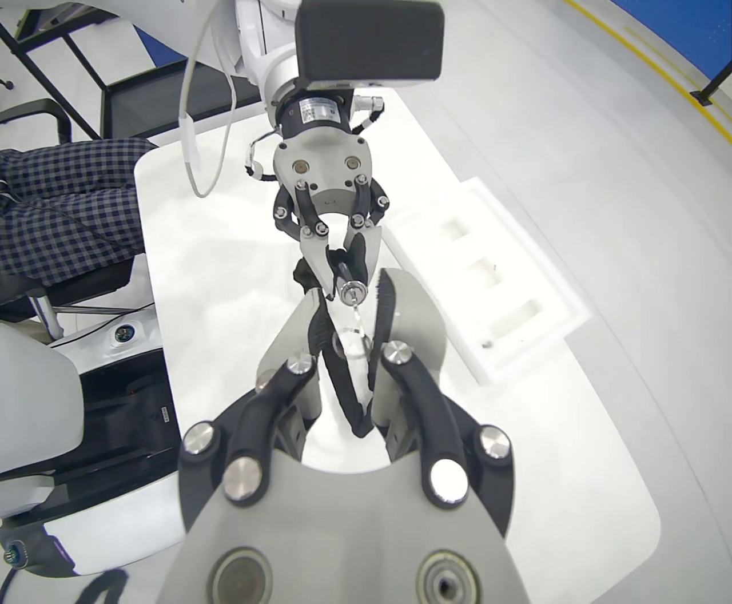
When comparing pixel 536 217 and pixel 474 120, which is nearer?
pixel 536 217

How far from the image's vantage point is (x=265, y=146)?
567 millimetres

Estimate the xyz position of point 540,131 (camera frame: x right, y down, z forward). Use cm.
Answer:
(102.5, -87.5, 143.8)

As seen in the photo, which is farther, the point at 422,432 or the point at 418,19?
the point at 418,19

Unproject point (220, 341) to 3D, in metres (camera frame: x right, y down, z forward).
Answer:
(-0.217, 0.084, 0.428)

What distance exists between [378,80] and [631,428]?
56.19 inches

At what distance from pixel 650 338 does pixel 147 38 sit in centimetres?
289.0

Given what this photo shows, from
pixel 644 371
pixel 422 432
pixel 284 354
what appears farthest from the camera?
pixel 644 371

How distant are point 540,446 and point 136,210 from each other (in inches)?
35.73

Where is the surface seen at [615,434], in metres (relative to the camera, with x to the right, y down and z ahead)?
(0.402, 0.226, 0.383)

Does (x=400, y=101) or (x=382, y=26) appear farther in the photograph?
(x=400, y=101)

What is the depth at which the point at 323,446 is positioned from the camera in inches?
15.03

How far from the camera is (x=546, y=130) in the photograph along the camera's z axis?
4.735 feet

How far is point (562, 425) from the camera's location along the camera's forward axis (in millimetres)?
391

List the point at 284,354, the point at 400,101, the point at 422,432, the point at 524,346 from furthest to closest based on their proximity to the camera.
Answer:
the point at 400,101 → the point at 524,346 → the point at 284,354 → the point at 422,432

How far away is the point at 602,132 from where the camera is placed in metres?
1.446

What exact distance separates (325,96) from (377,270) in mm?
293

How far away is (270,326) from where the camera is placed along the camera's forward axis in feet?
1.431

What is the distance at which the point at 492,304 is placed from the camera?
423 mm

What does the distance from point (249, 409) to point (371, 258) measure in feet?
0.479

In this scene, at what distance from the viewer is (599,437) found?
0.383 m

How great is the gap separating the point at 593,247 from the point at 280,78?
1.505 meters

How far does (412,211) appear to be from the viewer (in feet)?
1.556
